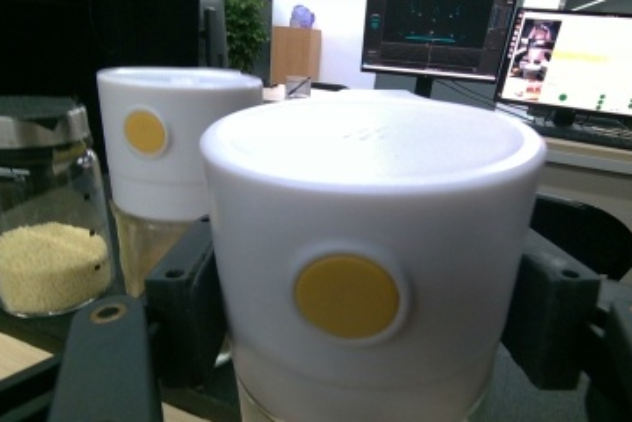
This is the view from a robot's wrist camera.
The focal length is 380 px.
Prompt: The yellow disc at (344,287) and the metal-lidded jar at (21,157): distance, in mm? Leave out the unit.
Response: 179

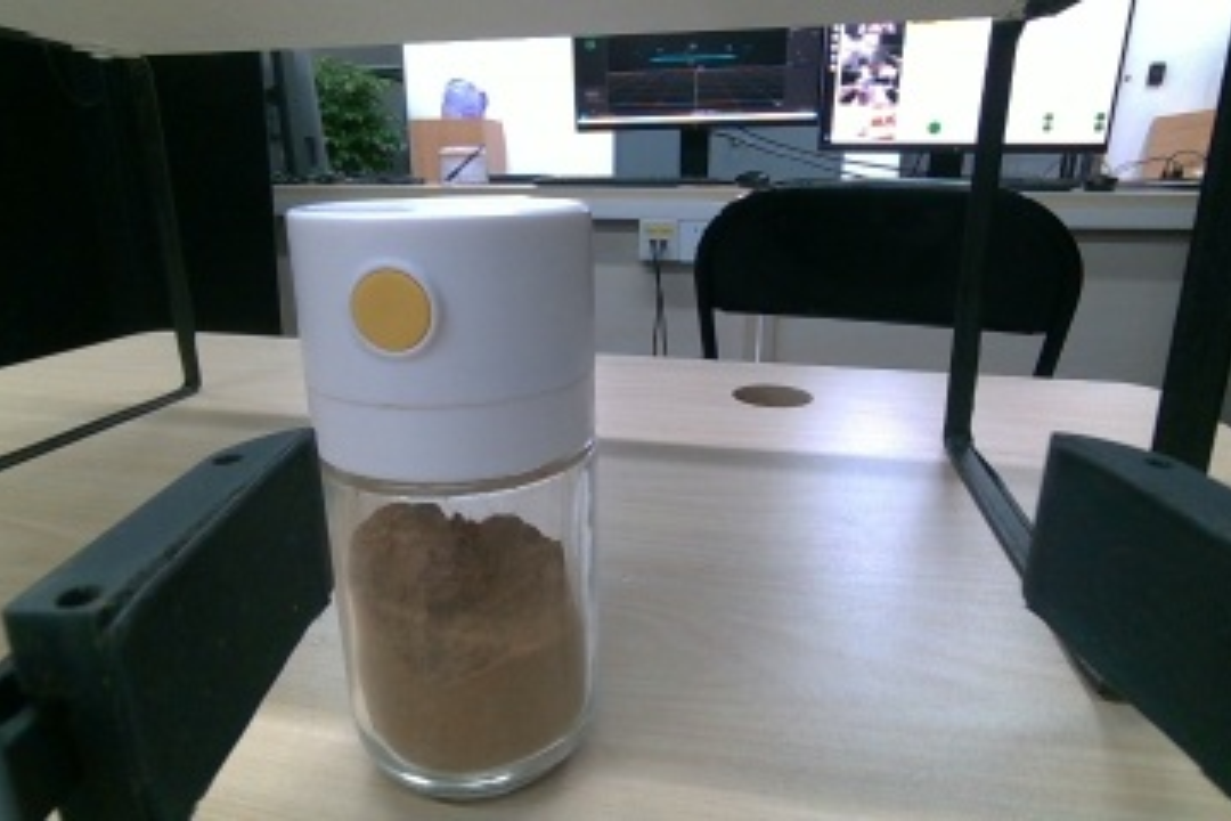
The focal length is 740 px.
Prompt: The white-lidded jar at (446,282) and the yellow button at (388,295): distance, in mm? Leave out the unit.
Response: 10

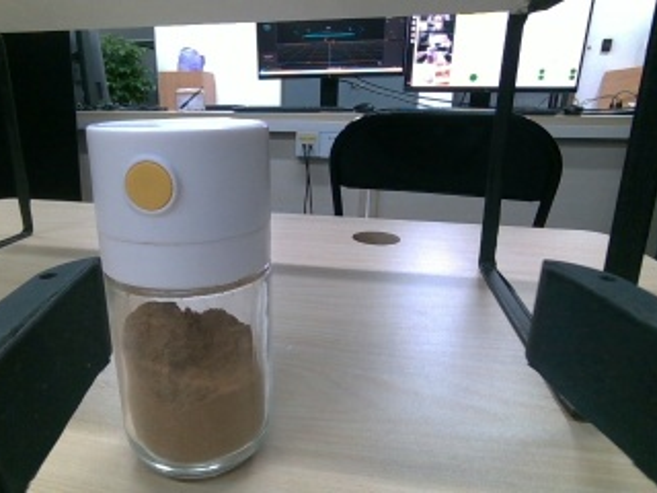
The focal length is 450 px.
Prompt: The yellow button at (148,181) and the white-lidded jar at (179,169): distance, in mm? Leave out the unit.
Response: 9

